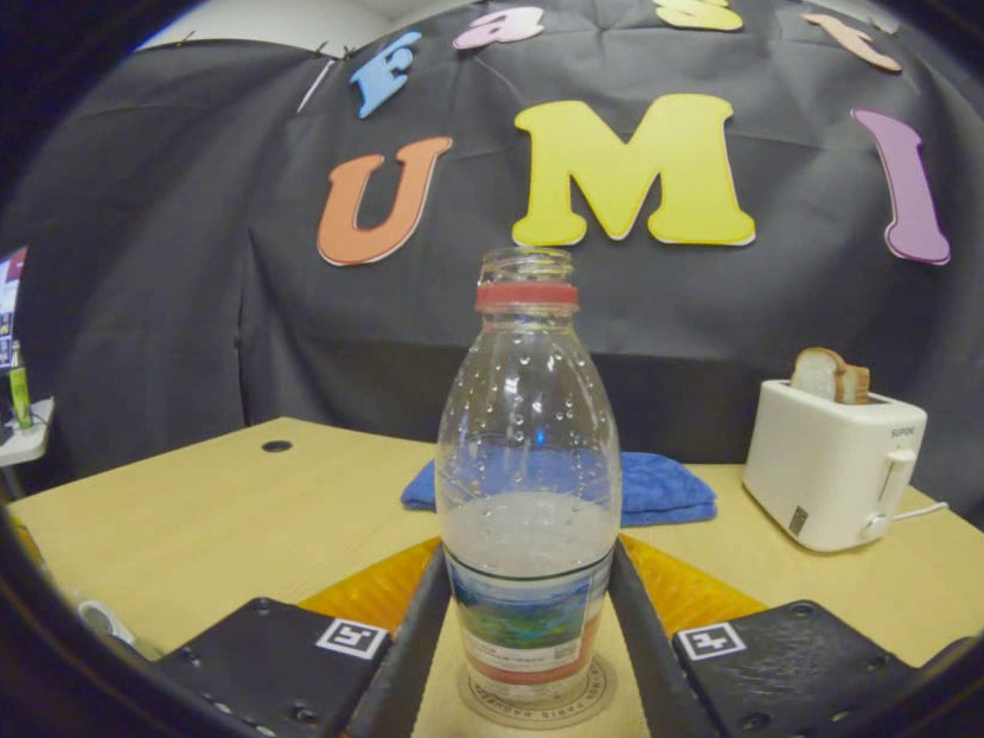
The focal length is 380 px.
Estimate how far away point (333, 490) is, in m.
0.398
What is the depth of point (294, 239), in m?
0.740
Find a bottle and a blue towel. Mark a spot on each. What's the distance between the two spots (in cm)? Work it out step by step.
Bottle: at (525, 462), depth: about 9.5 cm
Blue towel: at (668, 497), depth: about 38.0 cm
Gap across the image: about 19.4 cm
Depth gap = 38.0 - 9.5 = 28.5 cm
Total distance = sqrt(gap across the image^2 + depth gap^2) = sqrt(19.4^2 + 28.5^2) = 34.5 cm
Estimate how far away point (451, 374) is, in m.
0.605
